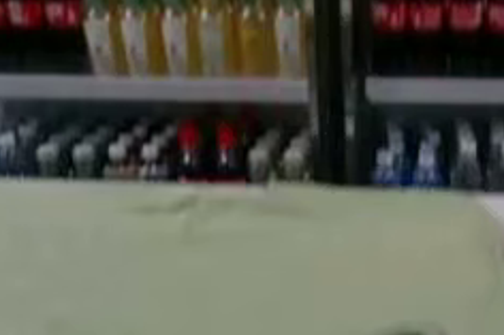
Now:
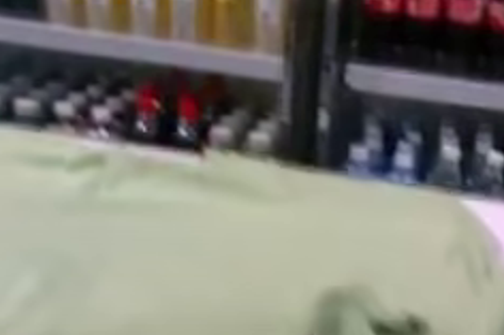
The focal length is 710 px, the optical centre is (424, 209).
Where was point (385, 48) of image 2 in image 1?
[397, 60]
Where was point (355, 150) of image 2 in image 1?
[381, 155]
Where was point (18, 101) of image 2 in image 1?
[75, 149]
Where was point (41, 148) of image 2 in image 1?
[141, 197]
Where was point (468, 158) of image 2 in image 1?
[485, 150]
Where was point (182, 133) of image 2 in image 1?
[224, 160]
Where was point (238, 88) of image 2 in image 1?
[268, 113]
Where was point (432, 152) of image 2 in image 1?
[451, 149]
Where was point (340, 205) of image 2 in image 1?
[383, 214]
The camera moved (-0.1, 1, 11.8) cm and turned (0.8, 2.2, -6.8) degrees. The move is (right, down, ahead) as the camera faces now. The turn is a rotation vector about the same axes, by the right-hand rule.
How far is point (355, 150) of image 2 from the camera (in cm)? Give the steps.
In image 1: (381, 155)
Lens distortion: small
Corrected for the turn = (381, 155) rotated by (-0.8, -2.2, 6.8) degrees = (360, 158)
Disparity in y = 158 - 150 = 8 px, too small to triangulate
Depth ~ 129.3 cm
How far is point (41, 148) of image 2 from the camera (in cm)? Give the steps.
In image 1: (141, 197)
Lens distortion: small
Corrected for the turn = (141, 197) rotated by (-0.8, -2.2, 6.8) degrees = (112, 171)
Disparity in x = 112 - 41 = 71 px
Pixels from centre = 112 - 424 = -312 px
Depth = (focal length * move right - pixels from centre * move ahead) / disparity = (710 * (-0.1) - (-312) * 11.8) / 71 = (-71 - (-3681.6)) / 71 = 3610.6 / 71 = 50.9 cm
